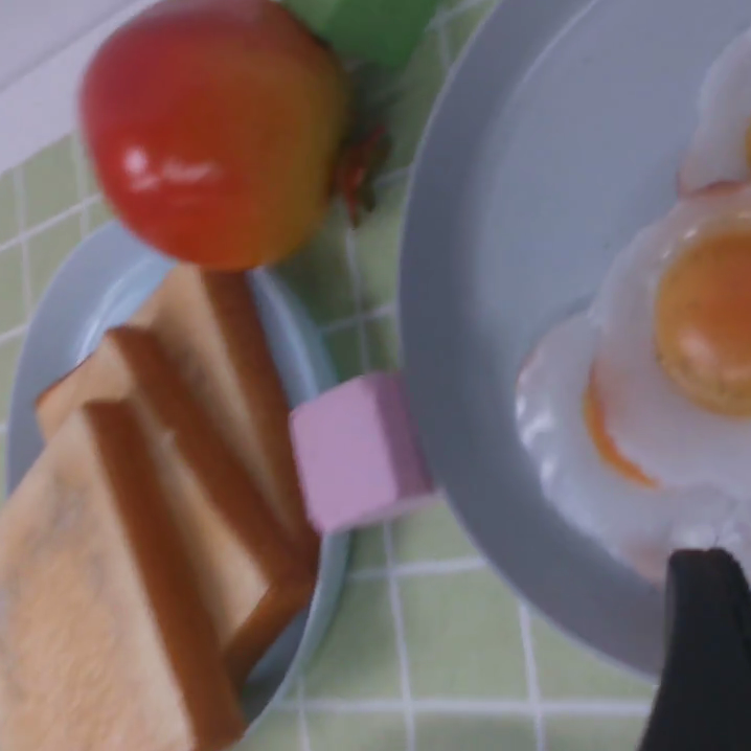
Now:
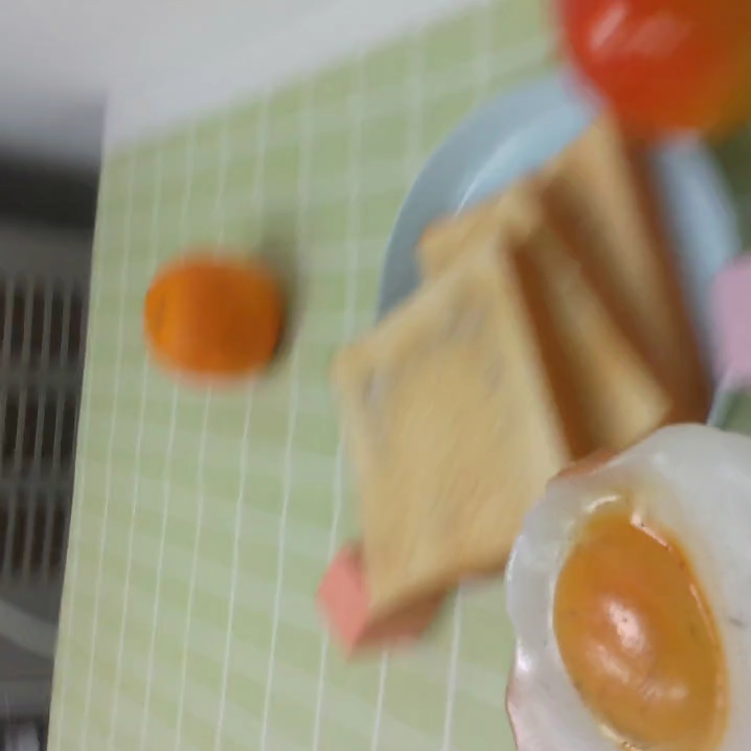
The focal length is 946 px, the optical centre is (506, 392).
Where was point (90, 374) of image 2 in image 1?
out of view
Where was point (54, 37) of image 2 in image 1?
out of view
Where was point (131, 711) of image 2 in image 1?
out of view
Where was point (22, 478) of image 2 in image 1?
out of view
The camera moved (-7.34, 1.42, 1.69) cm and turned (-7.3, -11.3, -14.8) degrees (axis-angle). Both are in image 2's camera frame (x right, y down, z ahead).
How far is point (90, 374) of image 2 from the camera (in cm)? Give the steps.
In image 1: out of view, so can't triangulate
Depth by eye ≈ 71.2 cm
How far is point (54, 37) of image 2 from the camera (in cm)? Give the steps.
In image 1: out of view, so can't triangulate
Depth by eye ≈ 64.1 cm
